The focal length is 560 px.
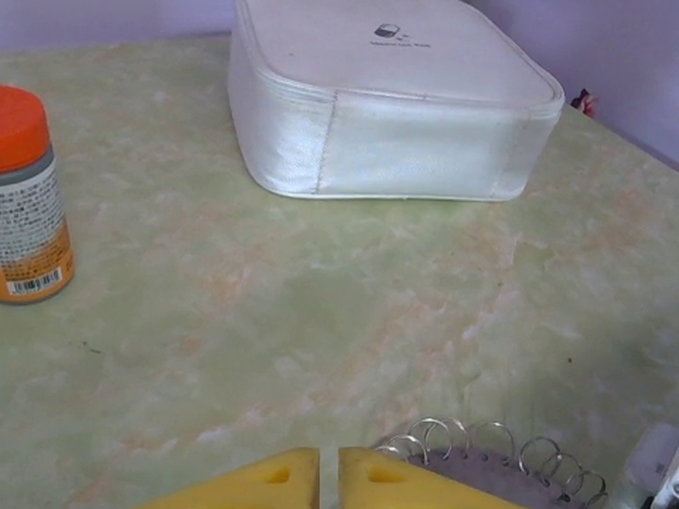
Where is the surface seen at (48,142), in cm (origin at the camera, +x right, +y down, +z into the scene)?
(-14.2, -5.5, 26.6)

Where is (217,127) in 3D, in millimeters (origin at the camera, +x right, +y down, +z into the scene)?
(-107, -110, 485)

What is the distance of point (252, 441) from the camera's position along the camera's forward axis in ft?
0.90

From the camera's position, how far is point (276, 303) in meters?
0.35

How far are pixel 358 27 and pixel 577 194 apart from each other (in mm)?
252

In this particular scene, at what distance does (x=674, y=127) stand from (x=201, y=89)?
0.53 meters

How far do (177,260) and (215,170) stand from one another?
0.11 meters

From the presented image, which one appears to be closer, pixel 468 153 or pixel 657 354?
pixel 657 354

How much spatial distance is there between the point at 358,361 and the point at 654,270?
0.28 m

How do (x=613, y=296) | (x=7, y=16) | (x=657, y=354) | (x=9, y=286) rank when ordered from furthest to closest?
(x=7, y=16) → (x=613, y=296) → (x=657, y=354) → (x=9, y=286)

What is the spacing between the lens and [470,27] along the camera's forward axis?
0.53m

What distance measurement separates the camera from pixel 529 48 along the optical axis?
77.2 cm

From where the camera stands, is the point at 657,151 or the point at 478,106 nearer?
the point at 478,106

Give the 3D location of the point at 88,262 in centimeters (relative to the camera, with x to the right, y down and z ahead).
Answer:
(-15.6, 0.5, 33.9)

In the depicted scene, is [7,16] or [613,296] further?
[7,16]

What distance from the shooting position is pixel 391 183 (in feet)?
1.44

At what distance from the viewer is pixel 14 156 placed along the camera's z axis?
0.817 feet

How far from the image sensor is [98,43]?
1.916ft

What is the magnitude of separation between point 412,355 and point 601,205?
289 mm

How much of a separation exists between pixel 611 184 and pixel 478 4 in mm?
398

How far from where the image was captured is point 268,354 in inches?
12.44

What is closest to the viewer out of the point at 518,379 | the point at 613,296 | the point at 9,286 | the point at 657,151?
the point at 9,286

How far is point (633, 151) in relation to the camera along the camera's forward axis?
620mm
